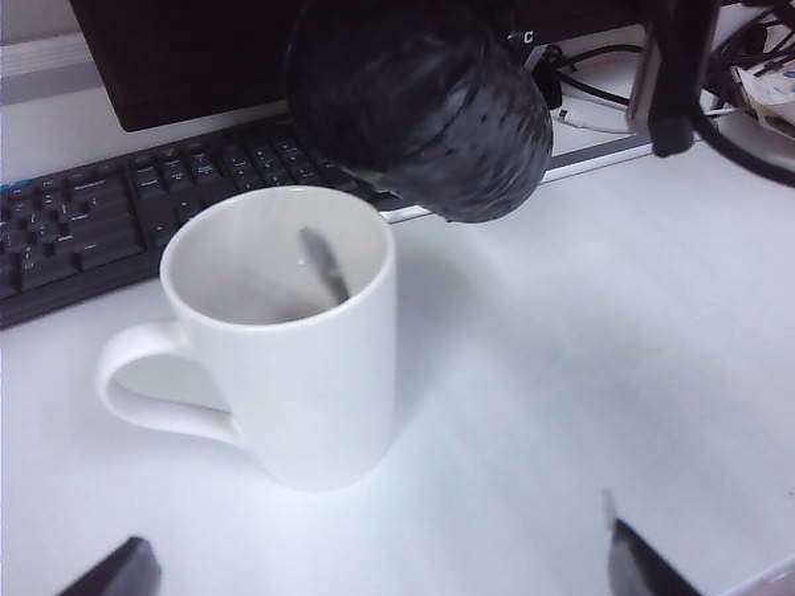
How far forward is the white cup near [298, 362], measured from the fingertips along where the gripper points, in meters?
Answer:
The axial distance from the jaws to the white cup near [298, 362] is 0.110 meters.
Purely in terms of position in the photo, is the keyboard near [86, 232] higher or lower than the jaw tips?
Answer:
The keyboard near [86, 232] is higher in the photo.
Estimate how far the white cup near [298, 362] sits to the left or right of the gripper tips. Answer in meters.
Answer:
To line the gripper up with the white cup near [298, 362], it needs to move 0.040 meters to the left.
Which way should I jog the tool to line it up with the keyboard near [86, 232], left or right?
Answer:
The keyboard near [86, 232] is positioned to the gripper's left.
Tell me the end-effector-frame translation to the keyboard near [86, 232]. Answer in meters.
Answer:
The fingertips will meet the keyboard near [86, 232] after a gripper-frame move of 0.217 meters to the left, 0.066 meters down and 0.296 meters forward.
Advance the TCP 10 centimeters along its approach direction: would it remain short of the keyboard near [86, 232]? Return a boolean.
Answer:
true
